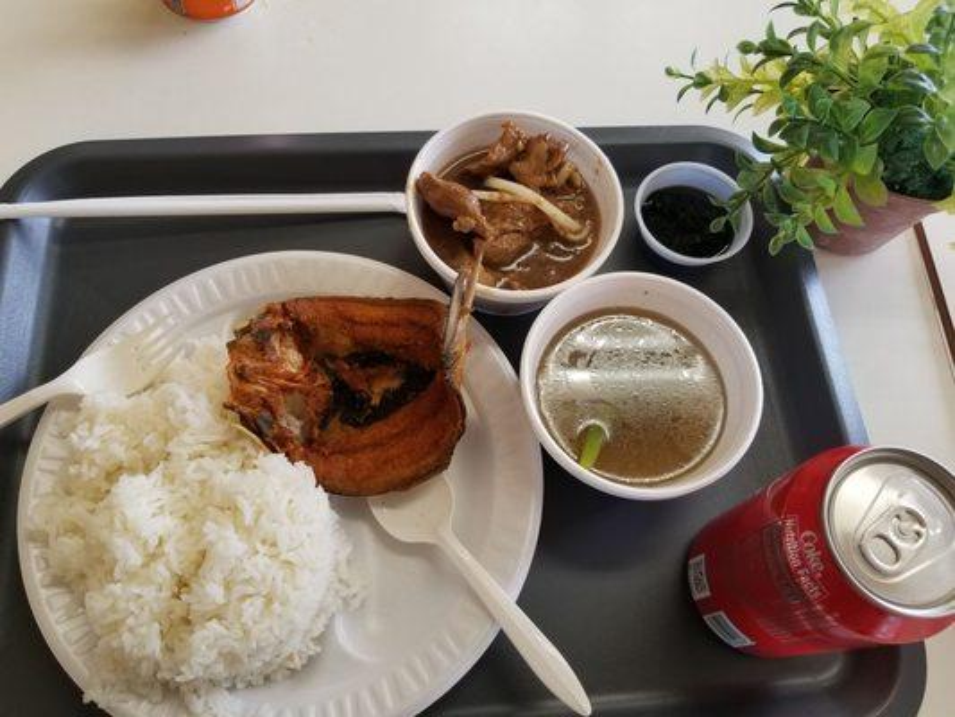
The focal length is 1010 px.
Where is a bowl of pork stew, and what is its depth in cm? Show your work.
Pixel: (515, 207)
Opposite edges: (407, 187), (620, 226)
Apparent size = √((620 − 407)² + (226 − 187)²) = 217 px
Physical size ≈ 9.3 cm
Distance from the camera = focal length × physical size / apparent size = 1010 × 9.3 / 217 = 43.3 cm
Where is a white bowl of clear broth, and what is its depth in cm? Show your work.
Pixel: (640, 386)
Opposite edges: (531, 330), (751, 441)
Apparent size = √((751 − 531)² + (441 − 330)²) = 246 px
Physical size ≈ 10.1 cm
Distance from the camera = focal length × physical size / apparent size = 1010 × 10.1 / 246 = 41.5 cm
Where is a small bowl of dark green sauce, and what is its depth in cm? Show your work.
Pixel: (690, 214)
Opposite edges: (642, 181), (740, 248)
Apparent size = √((740 − 642)² + (248 − 181)²) = 119 px
Physical size ≈ 5.4 cm
Distance from the camera = focal length × physical size / apparent size = 1010 × 5.4 / 119 = 45.8 cm
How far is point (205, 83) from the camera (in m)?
0.503
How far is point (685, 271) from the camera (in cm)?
46.1
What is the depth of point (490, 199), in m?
0.435
